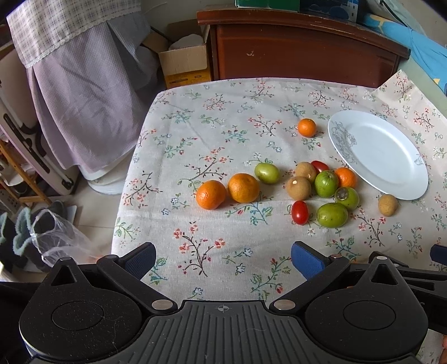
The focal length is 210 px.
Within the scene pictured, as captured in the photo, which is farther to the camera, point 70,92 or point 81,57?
point 70,92

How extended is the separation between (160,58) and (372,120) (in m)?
0.52

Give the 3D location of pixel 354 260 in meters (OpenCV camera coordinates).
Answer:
(0.139, 0.071, 0.182)

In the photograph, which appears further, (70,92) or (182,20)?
(182,20)

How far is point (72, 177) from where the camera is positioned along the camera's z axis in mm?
676

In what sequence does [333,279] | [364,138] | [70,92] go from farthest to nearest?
[70,92], [364,138], [333,279]

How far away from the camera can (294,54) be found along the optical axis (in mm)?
339

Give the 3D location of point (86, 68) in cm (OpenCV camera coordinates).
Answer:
(-32.2, -29.3, 34.2)

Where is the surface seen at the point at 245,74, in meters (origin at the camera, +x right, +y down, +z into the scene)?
(0.044, -0.246, 0.382)

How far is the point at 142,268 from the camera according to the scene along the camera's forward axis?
0.372 ft

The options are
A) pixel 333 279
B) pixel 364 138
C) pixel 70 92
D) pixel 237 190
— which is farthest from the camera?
pixel 70 92

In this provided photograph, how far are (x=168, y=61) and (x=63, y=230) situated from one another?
518 millimetres

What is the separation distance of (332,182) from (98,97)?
0.53 m

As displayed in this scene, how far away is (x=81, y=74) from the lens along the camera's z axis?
0.34 meters

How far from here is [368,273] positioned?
7.0 centimetres

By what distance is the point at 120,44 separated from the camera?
35.3 cm

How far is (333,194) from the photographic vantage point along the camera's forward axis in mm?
219

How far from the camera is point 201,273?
18.9 centimetres

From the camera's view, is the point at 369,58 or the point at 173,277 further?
the point at 369,58

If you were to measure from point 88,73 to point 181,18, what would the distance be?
43.1 cm

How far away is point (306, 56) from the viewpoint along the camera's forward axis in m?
0.34

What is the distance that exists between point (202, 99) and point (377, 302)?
400 mm

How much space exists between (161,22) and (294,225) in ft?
2.62
